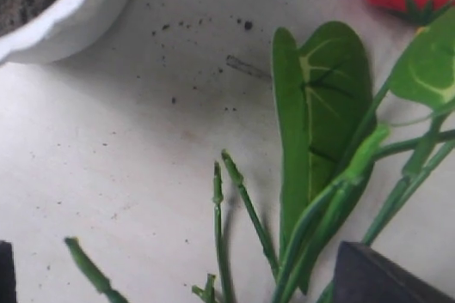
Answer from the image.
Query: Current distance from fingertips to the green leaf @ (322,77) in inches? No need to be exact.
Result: 4 inches.
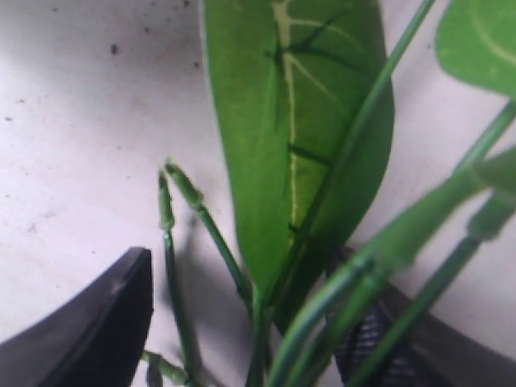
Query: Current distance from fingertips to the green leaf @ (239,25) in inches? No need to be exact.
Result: 3 inches.
